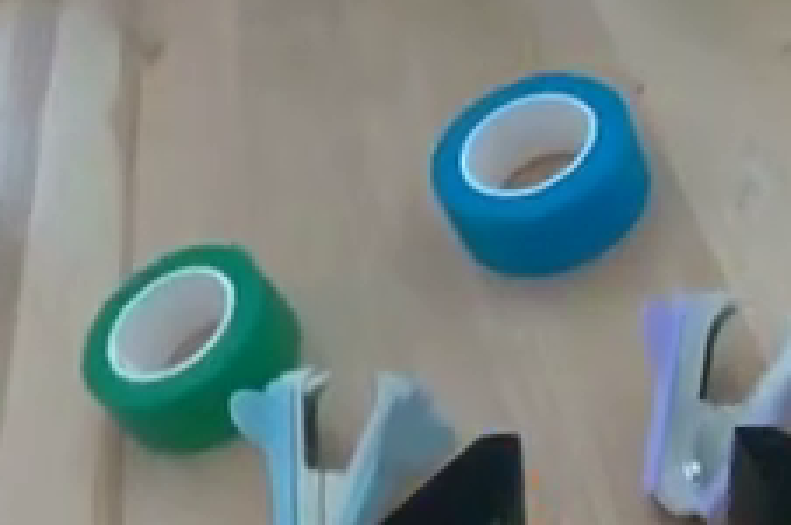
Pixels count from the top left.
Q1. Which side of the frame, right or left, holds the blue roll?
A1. right

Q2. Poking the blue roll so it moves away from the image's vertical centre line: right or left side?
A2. left

